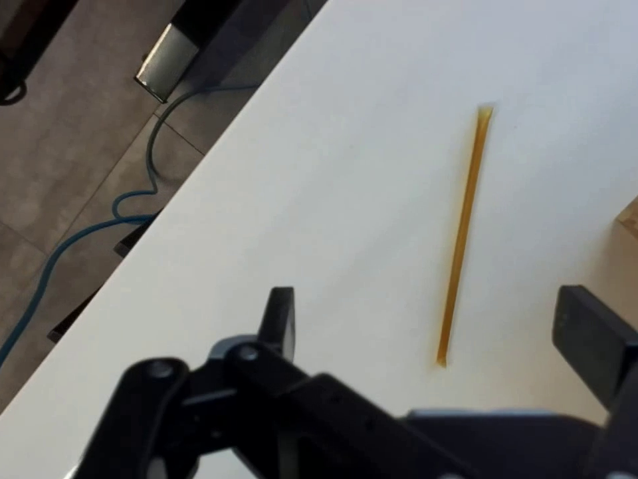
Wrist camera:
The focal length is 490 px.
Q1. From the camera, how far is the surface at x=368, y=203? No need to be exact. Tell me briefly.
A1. The z-distance from the camera to the surface at x=368, y=203 is 287 millimetres.

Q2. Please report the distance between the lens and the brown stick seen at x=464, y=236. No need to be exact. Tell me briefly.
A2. The brown stick seen at x=464, y=236 has a depth from the camera of 291 millimetres.

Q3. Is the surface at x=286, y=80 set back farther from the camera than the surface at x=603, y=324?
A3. yes

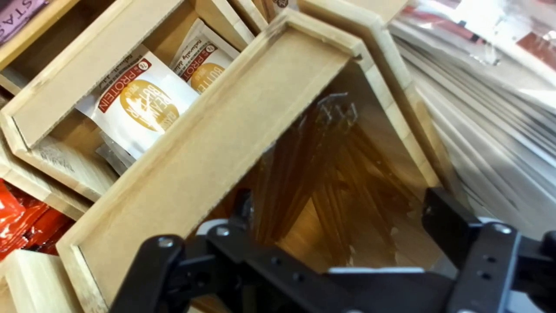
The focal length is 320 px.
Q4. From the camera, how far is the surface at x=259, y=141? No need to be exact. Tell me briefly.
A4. The z-distance from the camera to the surface at x=259, y=141 is 140 millimetres.

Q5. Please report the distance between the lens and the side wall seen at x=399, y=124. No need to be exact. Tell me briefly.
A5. The side wall seen at x=399, y=124 has a depth from the camera of 167 millimetres.

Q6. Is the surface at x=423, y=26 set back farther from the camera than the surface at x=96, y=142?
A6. no

